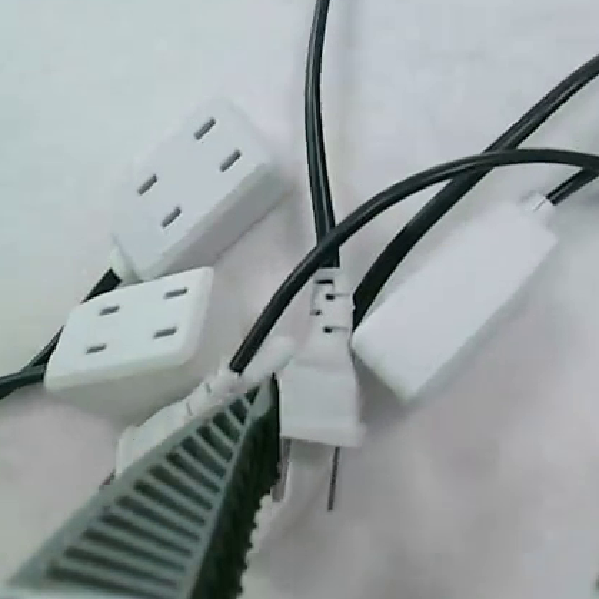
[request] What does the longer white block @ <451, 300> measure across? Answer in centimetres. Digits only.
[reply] 2.0
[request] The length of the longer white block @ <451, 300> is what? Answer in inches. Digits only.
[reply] 2.4
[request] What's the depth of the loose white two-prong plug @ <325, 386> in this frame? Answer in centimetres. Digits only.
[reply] 14.8
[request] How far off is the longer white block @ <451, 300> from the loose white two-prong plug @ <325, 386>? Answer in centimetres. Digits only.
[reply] 3.5
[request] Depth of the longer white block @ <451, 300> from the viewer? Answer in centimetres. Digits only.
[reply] 14.4
